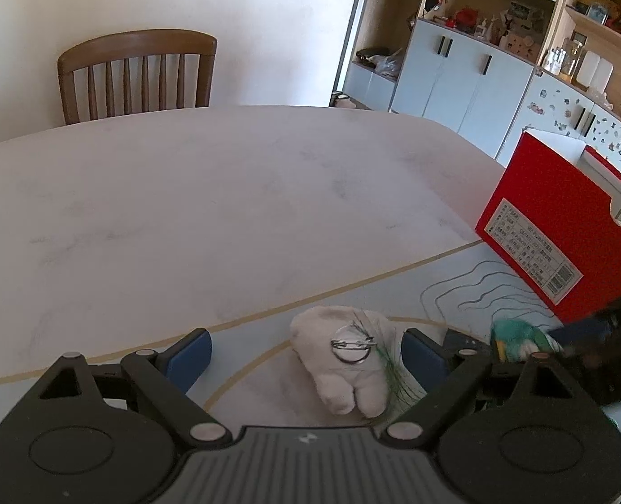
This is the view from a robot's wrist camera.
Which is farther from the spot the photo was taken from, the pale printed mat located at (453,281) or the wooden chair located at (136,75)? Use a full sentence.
Of the pale printed mat located at (453,281) and the wooden chair located at (136,75), the one with the larger depth is the wooden chair.

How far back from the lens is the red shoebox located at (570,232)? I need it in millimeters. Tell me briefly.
The depth of the red shoebox located at (570,232) is 208mm.

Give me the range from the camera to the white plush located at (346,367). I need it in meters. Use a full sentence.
The camera sees the white plush located at (346,367) at a depth of 0.14m.

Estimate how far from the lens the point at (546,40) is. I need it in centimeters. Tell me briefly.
The depth of the point at (546,40) is 126cm.

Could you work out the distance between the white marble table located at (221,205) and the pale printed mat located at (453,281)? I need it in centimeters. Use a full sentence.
As the crow flies, the white marble table located at (221,205) to the pale printed mat located at (453,281) is 18cm.

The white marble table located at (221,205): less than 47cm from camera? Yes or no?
Yes.

